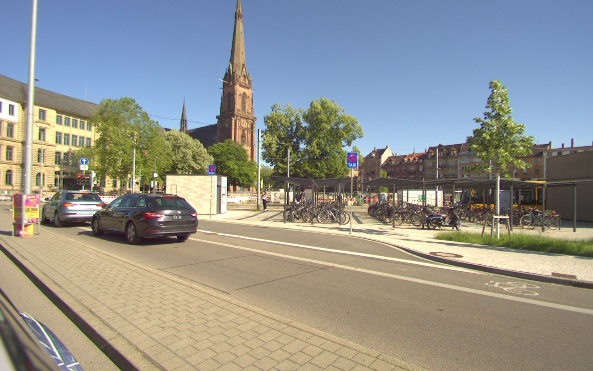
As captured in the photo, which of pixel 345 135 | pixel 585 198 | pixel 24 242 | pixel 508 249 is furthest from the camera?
pixel 345 135

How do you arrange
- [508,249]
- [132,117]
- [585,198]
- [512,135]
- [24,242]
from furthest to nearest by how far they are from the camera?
[132,117]
[585,198]
[512,135]
[508,249]
[24,242]

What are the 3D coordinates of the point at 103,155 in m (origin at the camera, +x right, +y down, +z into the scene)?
(-40.13, -6.07, 65.42)

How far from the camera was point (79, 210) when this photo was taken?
13.1 metres

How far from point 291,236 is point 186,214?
4.12 meters

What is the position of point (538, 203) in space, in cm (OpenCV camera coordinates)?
(2204, 166, 2757)

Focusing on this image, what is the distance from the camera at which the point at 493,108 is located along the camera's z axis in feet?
37.7

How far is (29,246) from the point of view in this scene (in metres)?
7.76

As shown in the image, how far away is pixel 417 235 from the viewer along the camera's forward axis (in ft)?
43.9

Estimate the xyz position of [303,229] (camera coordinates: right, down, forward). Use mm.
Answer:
(517, 1967, 13780)

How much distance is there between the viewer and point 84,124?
246 feet

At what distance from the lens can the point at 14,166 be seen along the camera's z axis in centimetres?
6182

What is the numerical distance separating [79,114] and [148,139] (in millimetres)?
24320

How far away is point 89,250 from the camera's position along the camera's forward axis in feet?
23.5

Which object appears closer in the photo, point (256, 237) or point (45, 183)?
point (256, 237)

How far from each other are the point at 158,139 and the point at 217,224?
59.4m

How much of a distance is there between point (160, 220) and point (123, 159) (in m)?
59.1

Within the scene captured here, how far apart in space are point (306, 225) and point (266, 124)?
50.4 meters

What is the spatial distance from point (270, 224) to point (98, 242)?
26.6ft

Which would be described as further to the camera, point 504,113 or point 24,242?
point 504,113

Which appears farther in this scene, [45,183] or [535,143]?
[45,183]

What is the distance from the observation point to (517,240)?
10.1 metres

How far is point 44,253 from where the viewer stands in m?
6.84
